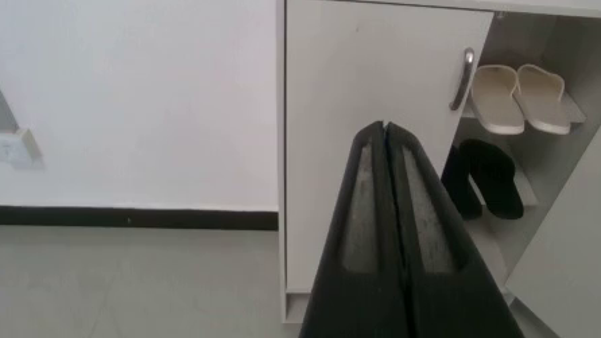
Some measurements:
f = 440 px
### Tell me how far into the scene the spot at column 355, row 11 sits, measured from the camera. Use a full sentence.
From the viewpoint of this photo, the spot at column 355, row 11 is 42.3 centimeters away.

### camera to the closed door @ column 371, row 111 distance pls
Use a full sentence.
The closed door @ column 371, row 111 lies at roughly 50.6 centimeters from the camera.

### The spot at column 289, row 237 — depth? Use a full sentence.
From where the picture was taken, the spot at column 289, row 237 is about 66.8 centimeters away.

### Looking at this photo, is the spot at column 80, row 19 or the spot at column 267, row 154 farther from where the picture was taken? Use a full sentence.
Of the spot at column 80, row 19 and the spot at column 267, row 154, the one with the larger depth is the spot at column 267, row 154.

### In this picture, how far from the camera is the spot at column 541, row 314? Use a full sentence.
The spot at column 541, row 314 sits 76.1 centimeters from the camera.

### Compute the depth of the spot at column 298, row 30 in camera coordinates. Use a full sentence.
Seen from the camera, the spot at column 298, row 30 lies at a depth of 43.5 centimeters.

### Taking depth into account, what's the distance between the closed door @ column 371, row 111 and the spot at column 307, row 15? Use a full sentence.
Measured in 3D, the distance from the closed door @ column 371, row 111 to the spot at column 307, row 15 is 13.7 centimeters.

